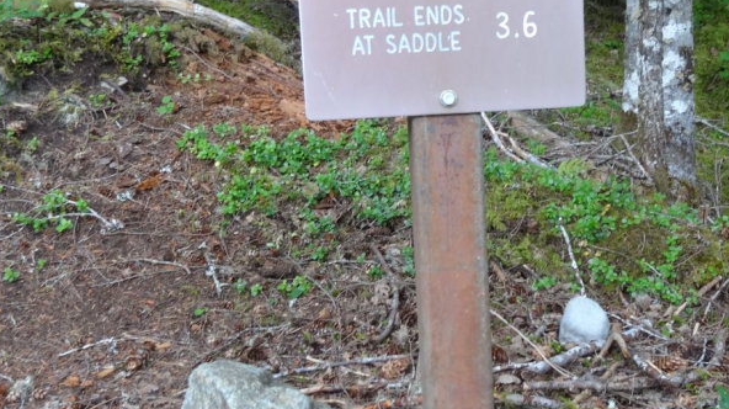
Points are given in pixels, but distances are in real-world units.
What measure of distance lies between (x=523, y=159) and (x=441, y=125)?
289 centimetres

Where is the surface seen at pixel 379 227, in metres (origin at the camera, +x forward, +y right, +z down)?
(3.97, 0.09, 0.12)

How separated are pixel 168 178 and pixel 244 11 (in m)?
2.78

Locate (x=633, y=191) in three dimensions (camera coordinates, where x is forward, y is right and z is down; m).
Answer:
(4.37, 1.66, -0.08)

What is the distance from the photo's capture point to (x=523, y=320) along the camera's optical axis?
10.9 ft

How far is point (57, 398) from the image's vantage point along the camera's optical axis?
3063mm

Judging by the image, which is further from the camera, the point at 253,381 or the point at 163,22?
the point at 163,22

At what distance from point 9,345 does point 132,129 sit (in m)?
1.64

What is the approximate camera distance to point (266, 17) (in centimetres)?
669

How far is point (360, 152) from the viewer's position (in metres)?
4.52

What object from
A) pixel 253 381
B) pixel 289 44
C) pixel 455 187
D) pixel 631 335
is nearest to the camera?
pixel 455 187

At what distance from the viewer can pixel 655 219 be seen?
147 inches

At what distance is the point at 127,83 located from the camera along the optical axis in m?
4.87

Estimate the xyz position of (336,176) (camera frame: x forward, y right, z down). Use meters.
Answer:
(4.25, -0.15, -0.16)

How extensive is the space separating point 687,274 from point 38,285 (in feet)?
10.4

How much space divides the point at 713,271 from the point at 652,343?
65 centimetres

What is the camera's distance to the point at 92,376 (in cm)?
317

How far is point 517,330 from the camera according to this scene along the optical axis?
3.22 metres

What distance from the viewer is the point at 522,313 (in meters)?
3.35

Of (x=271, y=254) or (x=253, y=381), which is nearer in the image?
(x=253, y=381)

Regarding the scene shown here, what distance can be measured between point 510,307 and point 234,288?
4.36 feet

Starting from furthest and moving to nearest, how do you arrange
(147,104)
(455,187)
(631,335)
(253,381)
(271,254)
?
(147,104), (271,254), (631,335), (253,381), (455,187)

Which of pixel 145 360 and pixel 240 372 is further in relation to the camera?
pixel 145 360
